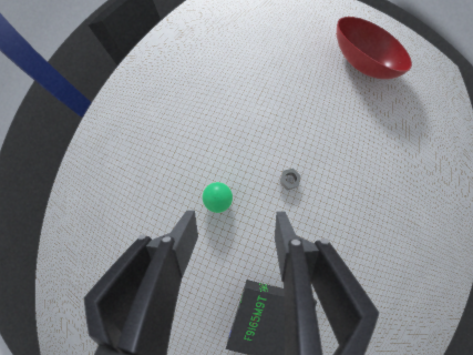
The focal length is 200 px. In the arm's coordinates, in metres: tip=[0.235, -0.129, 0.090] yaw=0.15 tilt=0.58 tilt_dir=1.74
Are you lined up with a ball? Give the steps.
Ball: at (217, 198)
Going straight down, the gripper lands at: (244, 226)
Gap right in the picture: about -0.030 m
Gap up in the picture: about 0.033 m
Picture right, in the arm's axes = (cos(yaw), sin(yaw)) = (cos(0.15), sin(0.15)) = (0.989, 0.149)
Picture up, in the arm's axes = (-sin(yaw), cos(yaw)) = (-0.149, 0.989)
Move = gap right * picture right + gap up * picture up = -0.030 * (0.989, 0.149) + 0.033 * (-0.149, 0.989) = (-0.035, 0.028) m
Goal = tip + move = (0.235, -0.129) + (-0.035, 0.028) = (0.200, -0.101) m
Length of the move = sqrt((-0.035)^2 + 0.028^2) = 0.045 m
Lined up (within 0.02 m)? 0.045 >= 0.02, so no
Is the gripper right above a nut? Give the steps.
Nut: at (292, 174)
Going straight down, the gripper lands at: (244, 226)
Gap right in the picture: about 0.067 m
Gap up in the picture: about 0.071 m
Picture right, in the arm's axes = (cos(yaw), sin(yaw)) = (cos(0.15), sin(0.15)) = (0.989, 0.149)
Picture up, in the arm's axes = (-sin(yaw), cos(yaw)) = (-0.149, 0.989)
Move = gap right * picture right + gap up * picture up = 0.067 * (0.989, 0.149) + 0.071 * (-0.149, 0.989) = (0.056, 0.080) m
Goal = tip + move = (0.235, -0.129) + (0.056, 0.080) = (0.291, -0.049) m
Length of the move = sqrt(0.056^2 + 0.080^2) = 0.098 m
Lined up (within 0.02 m)? 0.098 >= 0.02, so no
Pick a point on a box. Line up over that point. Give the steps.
Box: at (259, 322)
Going straight down, the gripper lands at: (244, 226)
Gap right in the picture: about 0.021 m
Gap up in the picture: about -0.122 m
Picture right, in the arm's axes = (cos(yaw), sin(yaw)) = (cos(0.15), sin(0.15)) = (0.989, 0.149)
Picture up, in the arm's axes = (-sin(yaw), cos(yaw)) = (-0.149, 0.989)
Move = gap right * picture right + gap up * picture up = 0.021 * (0.989, 0.149) + (-0.122) * (-0.149, 0.989) = (0.039, -0.118) m
Goal = tip + move = (0.235, -0.129) + (0.039, -0.118) = (0.274, -0.247) m
Length of the move = sqrt(0.039^2 + (-0.118)^2) = 0.124 m
Lined up before the move (within 0.02 m)? 0.124 >= 0.02, so no
